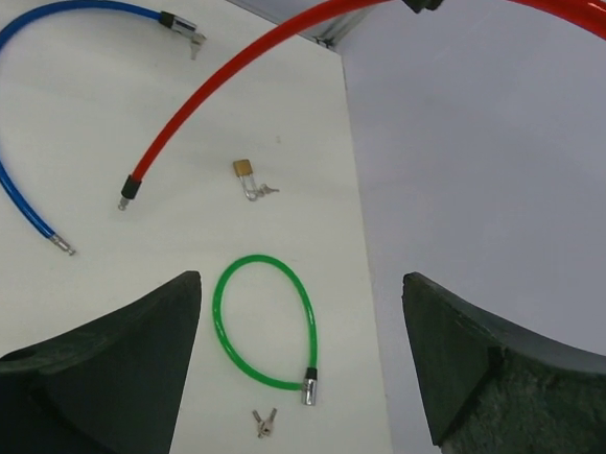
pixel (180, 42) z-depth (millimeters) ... 712
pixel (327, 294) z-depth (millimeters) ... 758
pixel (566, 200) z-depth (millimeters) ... 561
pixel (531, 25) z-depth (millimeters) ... 624
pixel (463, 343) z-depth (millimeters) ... 94
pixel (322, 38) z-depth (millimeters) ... 1008
